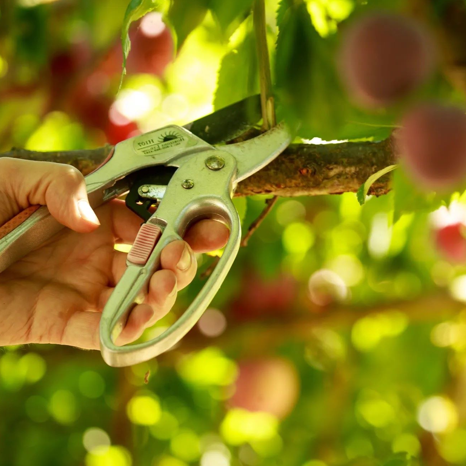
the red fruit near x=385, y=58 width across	5.1 centimetres
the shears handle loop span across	5.0 centimetres
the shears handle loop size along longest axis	12.4 centimetres
